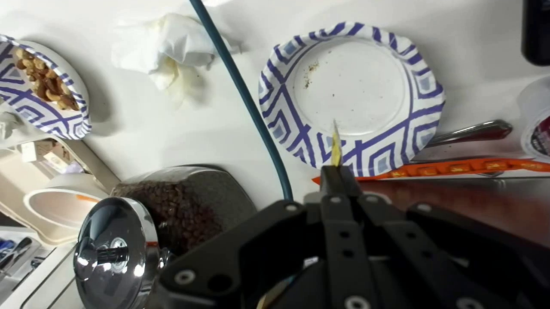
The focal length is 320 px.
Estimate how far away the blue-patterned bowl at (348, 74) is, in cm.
25.0
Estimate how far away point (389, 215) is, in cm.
11.8
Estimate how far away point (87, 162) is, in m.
0.493
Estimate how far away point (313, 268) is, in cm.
9.4
